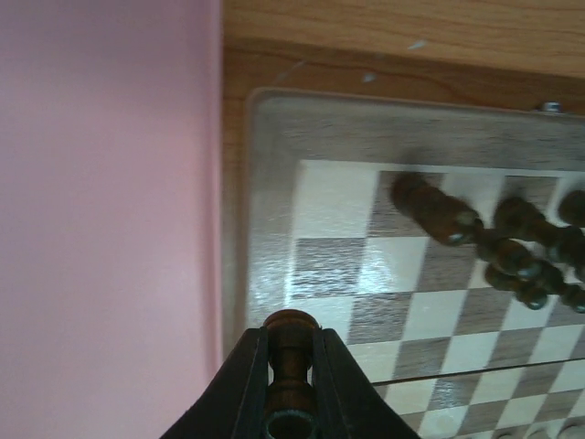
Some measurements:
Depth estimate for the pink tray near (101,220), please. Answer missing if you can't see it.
149 mm

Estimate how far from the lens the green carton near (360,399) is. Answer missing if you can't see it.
missing

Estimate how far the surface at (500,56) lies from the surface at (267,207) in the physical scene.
126 mm

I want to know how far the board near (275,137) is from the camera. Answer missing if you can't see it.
128 mm

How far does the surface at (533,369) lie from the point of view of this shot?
219 mm

